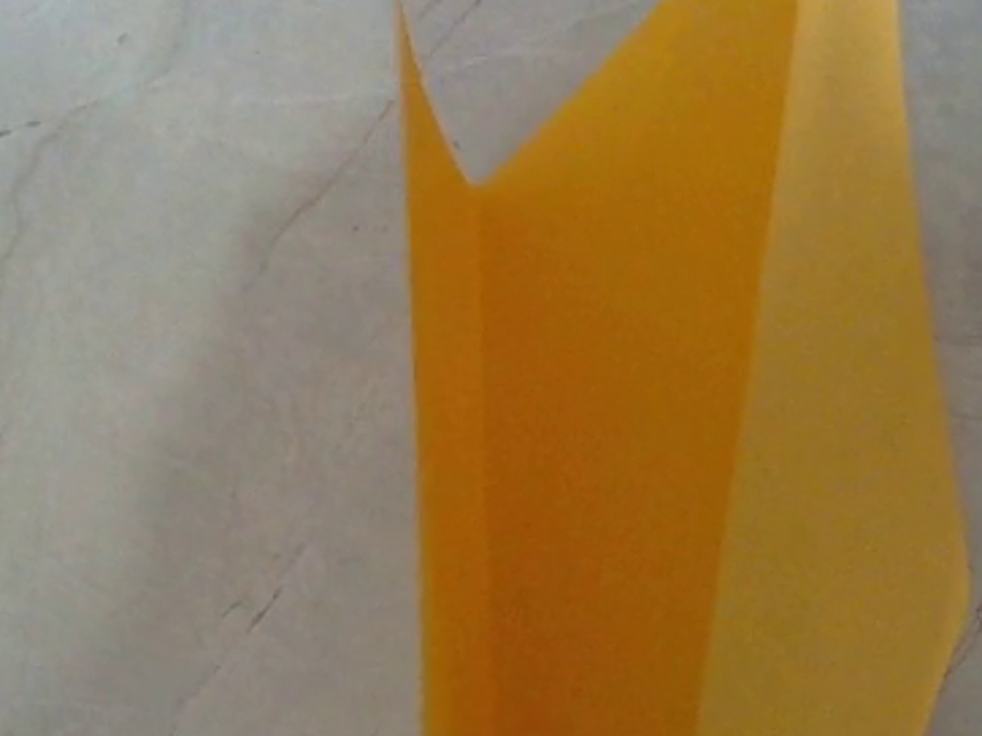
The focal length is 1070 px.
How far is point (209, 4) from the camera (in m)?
0.198
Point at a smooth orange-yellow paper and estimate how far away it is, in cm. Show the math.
Pixel: (693, 575)
Edge pixels: (415, 351), (928, 334)
Apparent size = √((928 - 415)² + (351 - 334)²) = 513 px
Physical size ≈ 7.5 cm
Distance = focal length · physical size / apparent size = 1070 · 7.5 / 513 = 15.6 cm
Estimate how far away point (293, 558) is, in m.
0.172
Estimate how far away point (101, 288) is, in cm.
19.6
